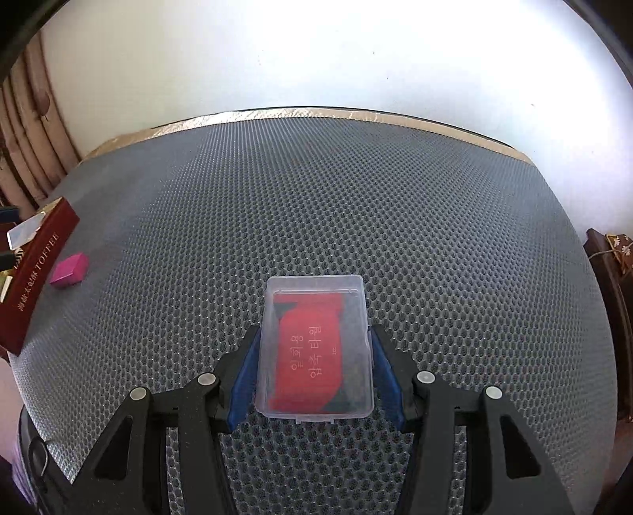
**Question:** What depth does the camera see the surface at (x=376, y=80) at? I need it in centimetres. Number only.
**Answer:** 38.7

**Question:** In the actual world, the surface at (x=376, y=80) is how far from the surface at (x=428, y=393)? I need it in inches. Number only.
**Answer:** 21.9

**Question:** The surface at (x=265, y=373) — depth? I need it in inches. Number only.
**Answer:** 4.0

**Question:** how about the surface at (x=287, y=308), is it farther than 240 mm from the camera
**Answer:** No.

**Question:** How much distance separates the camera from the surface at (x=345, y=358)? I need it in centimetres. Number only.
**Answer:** 10.8

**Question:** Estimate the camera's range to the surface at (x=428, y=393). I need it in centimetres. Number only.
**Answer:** 6.9

